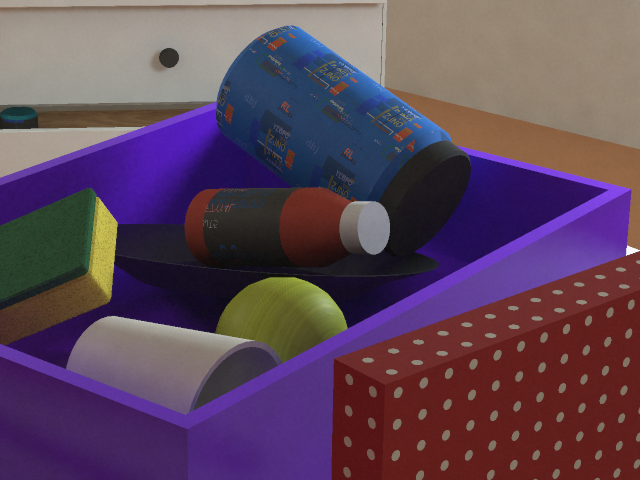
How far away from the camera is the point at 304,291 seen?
0.971m

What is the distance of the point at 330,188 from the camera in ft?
3.653

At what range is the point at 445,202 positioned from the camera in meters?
1.135

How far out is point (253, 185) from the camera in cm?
129.2

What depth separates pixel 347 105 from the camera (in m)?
1.115

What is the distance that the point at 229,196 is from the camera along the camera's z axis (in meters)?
1.111

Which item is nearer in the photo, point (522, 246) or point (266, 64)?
point (522, 246)

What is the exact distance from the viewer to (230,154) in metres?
1.276

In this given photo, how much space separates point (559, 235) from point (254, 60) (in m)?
0.220

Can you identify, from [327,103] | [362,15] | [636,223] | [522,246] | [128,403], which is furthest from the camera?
[636,223]

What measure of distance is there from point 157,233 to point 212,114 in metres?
0.115

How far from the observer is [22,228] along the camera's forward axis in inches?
40.05

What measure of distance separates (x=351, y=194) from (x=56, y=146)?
58.76 inches

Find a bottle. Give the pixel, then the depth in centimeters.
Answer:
(282,227), 107.4 centimeters

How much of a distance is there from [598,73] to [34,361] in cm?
313.3

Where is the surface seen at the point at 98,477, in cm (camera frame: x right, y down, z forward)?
(-10.2, 11.0, 86.8)

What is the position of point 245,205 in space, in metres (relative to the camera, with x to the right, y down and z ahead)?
(-0.043, -0.020, 1.097)

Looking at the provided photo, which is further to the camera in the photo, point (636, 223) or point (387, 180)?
point (636, 223)
